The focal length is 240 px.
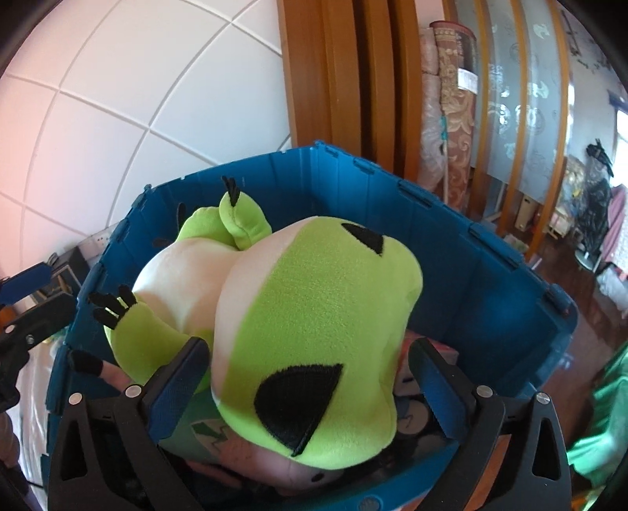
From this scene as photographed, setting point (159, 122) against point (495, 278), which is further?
point (159, 122)

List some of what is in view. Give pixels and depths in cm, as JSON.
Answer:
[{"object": "crate", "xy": [471, 276], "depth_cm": 19.1}]

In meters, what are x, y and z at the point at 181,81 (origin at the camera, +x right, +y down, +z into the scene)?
(-0.360, -0.523, 0.459)

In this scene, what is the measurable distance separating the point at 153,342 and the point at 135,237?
266mm

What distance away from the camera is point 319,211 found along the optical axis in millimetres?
528

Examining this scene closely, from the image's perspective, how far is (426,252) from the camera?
0.807 feet

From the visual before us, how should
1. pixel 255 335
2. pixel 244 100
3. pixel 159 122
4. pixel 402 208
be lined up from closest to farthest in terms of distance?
pixel 255 335
pixel 402 208
pixel 159 122
pixel 244 100

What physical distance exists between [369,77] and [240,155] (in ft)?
1.545

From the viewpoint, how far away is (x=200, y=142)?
1.951 feet

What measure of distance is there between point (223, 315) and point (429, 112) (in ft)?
3.156

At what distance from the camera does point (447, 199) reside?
2.936 feet

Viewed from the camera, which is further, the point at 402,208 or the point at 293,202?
the point at 293,202

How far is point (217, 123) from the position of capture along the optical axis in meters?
0.584

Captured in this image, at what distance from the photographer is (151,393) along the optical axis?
6.1cm

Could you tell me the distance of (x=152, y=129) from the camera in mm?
502

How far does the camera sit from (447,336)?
0.231 metres

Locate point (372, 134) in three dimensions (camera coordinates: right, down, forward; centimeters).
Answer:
(20.0, -42.3, 66.9)

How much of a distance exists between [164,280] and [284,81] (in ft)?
2.161
